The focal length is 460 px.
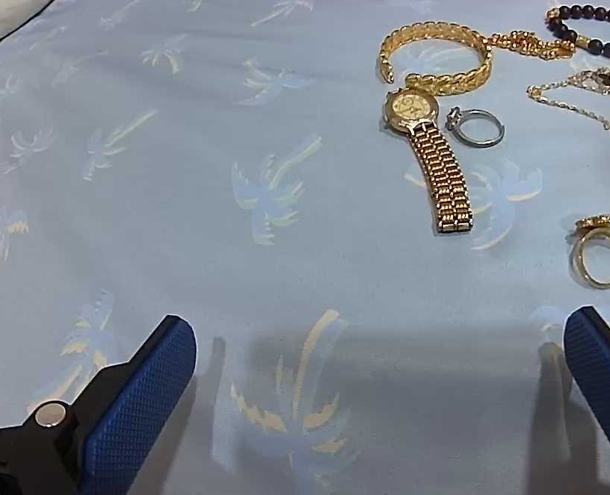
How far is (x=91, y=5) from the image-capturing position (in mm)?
398

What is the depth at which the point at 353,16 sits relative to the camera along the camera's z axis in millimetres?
256

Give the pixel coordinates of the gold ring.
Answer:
[599,258]

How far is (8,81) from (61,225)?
24.4 centimetres

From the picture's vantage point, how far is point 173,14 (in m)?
0.321

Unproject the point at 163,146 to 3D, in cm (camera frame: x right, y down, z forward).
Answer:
(-7.1, -4.7, 21.6)

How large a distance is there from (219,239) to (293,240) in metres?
0.030

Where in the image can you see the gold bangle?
(436,57)

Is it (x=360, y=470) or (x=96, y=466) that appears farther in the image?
(x=360, y=470)

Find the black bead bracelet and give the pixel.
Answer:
[608, 33]

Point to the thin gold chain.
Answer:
(590, 96)

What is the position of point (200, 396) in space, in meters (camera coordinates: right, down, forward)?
(-0.034, 0.048, 0.139)

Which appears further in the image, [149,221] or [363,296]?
[149,221]

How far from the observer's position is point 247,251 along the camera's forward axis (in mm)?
167

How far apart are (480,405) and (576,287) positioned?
5.0 cm

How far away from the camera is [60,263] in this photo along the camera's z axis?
7.32 inches

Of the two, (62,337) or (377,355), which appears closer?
(377,355)

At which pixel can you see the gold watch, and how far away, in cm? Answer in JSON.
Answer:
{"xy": [429, 152], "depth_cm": 17.1}

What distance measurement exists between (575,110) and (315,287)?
0.136 m

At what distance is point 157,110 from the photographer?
237 mm

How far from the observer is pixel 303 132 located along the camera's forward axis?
19.9 centimetres

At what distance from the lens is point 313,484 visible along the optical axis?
11.7 centimetres
